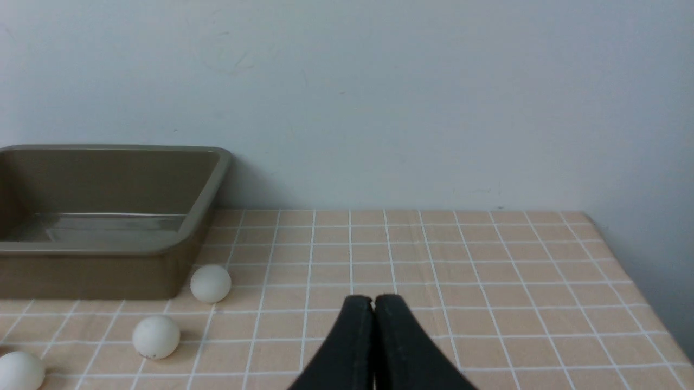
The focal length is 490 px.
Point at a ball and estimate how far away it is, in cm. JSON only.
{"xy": [158, 332], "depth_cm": 43.5}
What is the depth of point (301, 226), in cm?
64.2
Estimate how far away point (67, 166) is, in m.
0.629
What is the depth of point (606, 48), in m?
0.564
